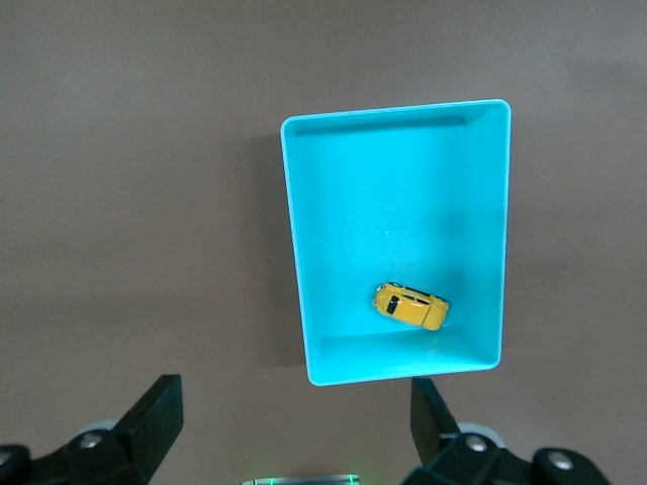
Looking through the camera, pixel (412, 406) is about 14 cm away.
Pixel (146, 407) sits 12 cm from the camera.
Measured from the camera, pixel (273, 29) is 47 cm away.
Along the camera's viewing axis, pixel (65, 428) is 60 cm out.
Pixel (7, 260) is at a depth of 53 cm.
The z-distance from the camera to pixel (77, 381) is 58 cm.
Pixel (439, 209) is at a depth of 53 cm.
